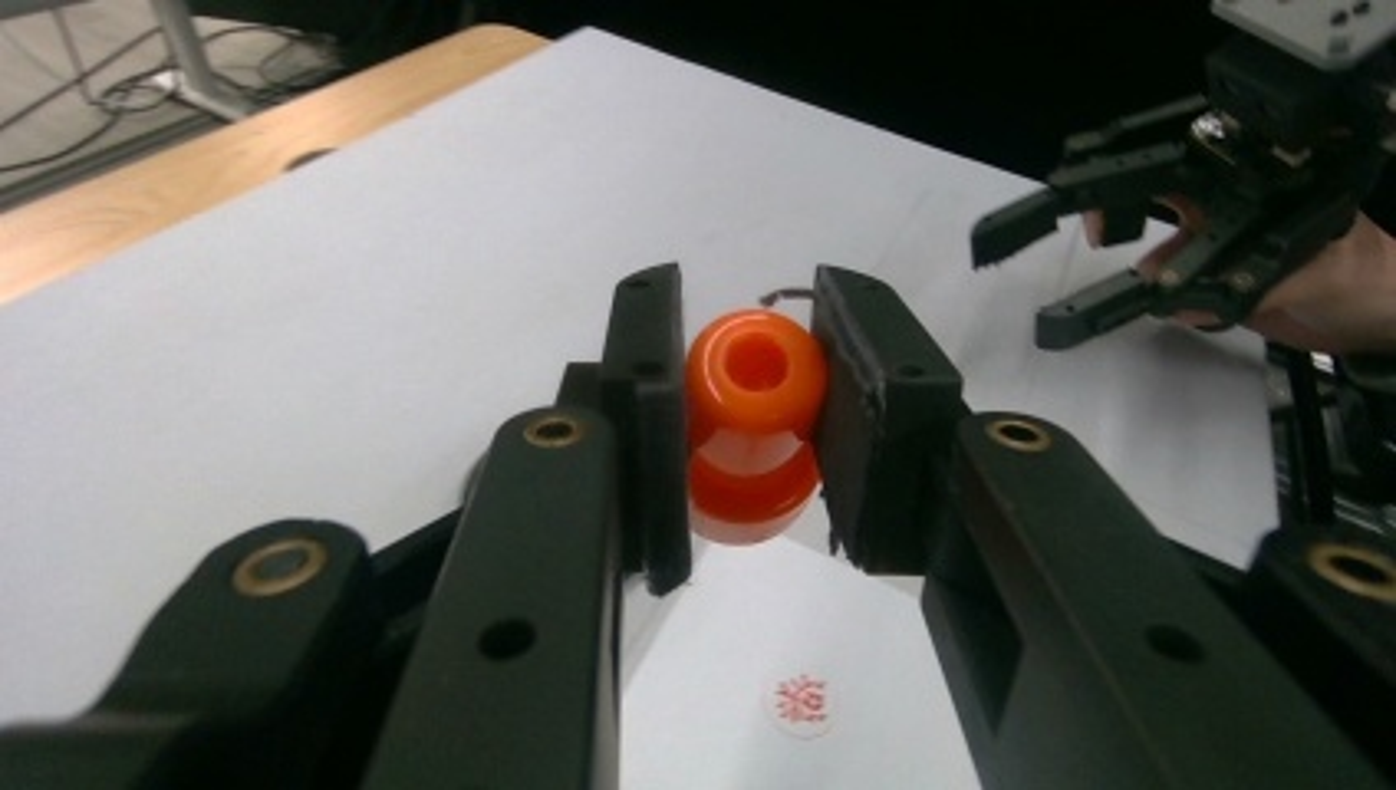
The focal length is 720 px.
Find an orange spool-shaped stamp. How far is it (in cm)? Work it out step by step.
Location: (758, 373)
Opposite edges: (755, 311), (755, 541)
Apparent span = 541 − 311 = 230 px
Real span ≈ 3.6 cm
Depth = focal length × real span / apparent span = 720 × 3.6 / 230 = 11.3 cm
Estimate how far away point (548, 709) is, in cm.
4.6
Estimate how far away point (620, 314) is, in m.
0.097
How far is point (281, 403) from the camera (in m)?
0.275
